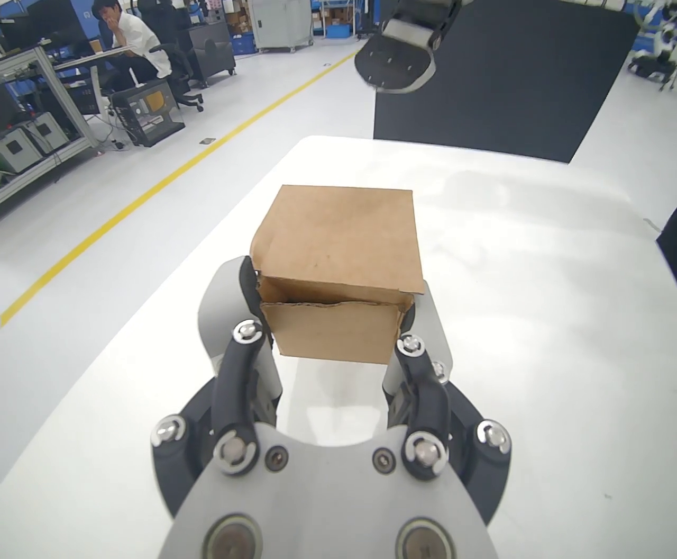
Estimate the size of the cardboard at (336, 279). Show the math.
Actual size ≈ 10.2 cm
Edges: (333, 359), (340, 188)
Size in the image = √((340 - 333)² + (359 - 188)²) = 171 px
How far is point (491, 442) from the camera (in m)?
0.069
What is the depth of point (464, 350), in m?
0.233
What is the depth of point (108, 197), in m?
1.758
